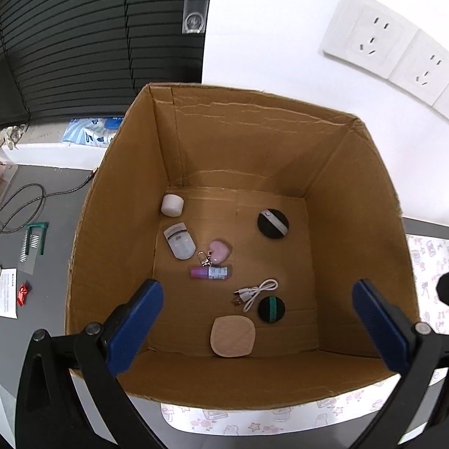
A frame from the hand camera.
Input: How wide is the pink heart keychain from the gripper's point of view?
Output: about 3.5 centimetres
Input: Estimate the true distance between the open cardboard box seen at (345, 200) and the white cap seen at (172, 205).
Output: about 26.0 centimetres
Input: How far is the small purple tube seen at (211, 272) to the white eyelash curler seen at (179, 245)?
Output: about 6.4 centimetres
